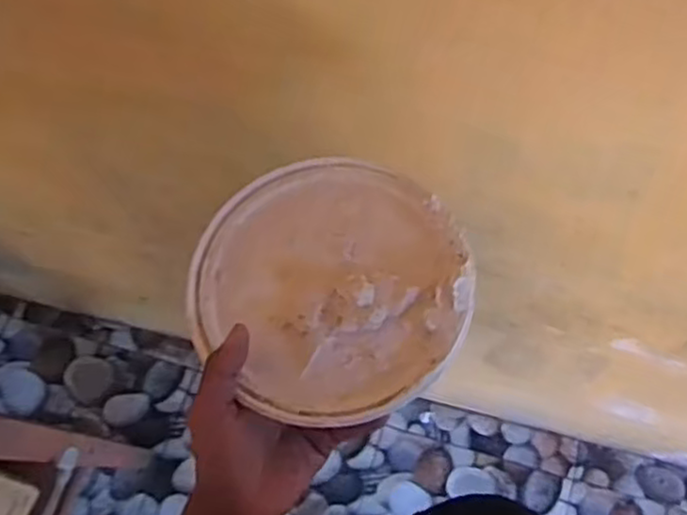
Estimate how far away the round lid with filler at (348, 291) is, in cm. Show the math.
Opposite edges: (185, 291), (475, 291)
Real size ≈ 18.9 cm
Size in pixels = 475 - 185 = 290 px
Focal length ≈ 720 px
Depth = focal length × real size / size in pixels = 720 × 18.9 / 290 = 46.9 cm
